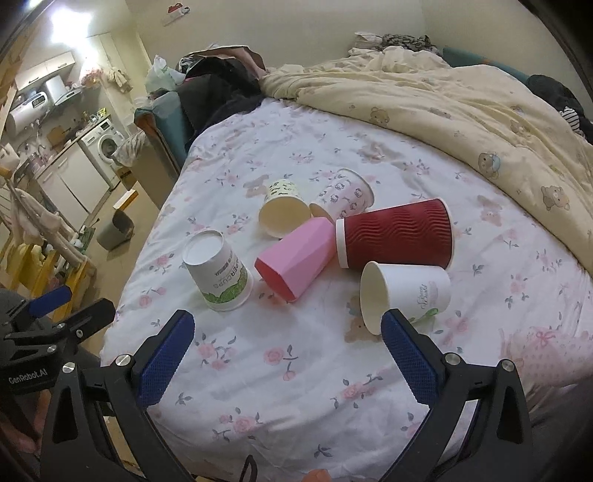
How far into the scene is the white-and-green paper cup at (219, 271), counting from the camera?
A: 0.394 m
B: 0.234 m
Answer: B: 0.234 m
Find the real distance, not the image one, between the pink-print cup at (347, 197) and the yellowish patterned cup at (284, 208).
A: 0.037 m
B: 0.056 m
C: 0.084 m
D: 0.024 m
Answer: C: 0.084 m
What's the camera depth reading for the pink-print cup at (347, 197)?
A: 0.284 m
B: 0.164 m
Answer: A: 0.284 m
The white cup at (406, 293) — depth?
A: 0.953 m
B: 0.305 m
C: 0.539 m
D: 0.173 m
Answer: D: 0.173 m
How far is the dark red ribbed cup at (398, 234) from where the picture was taken?
A: 0.108 m
B: 0.431 m
C: 0.215 m
Answer: C: 0.215 m
Camera distance of the pink faceted cup at (297, 256)?
A: 0.239 m
B: 0.421 m
Answer: A: 0.239 m
How much farther away does pixel (124, 169) sit than the yellowish patterned cup at (284, 208)?
A: 0.576 m
B: 1.199 m
Answer: A: 0.576 m
